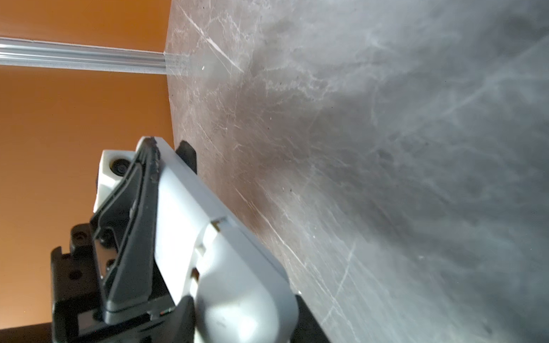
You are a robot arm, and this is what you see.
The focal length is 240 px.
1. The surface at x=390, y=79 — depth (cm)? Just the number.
10.6
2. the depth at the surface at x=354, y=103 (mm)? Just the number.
122
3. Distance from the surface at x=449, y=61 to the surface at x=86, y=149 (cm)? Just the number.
71.4
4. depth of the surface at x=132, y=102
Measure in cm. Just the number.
62.4
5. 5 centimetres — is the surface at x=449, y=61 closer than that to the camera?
No.
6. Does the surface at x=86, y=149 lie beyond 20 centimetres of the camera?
Yes.
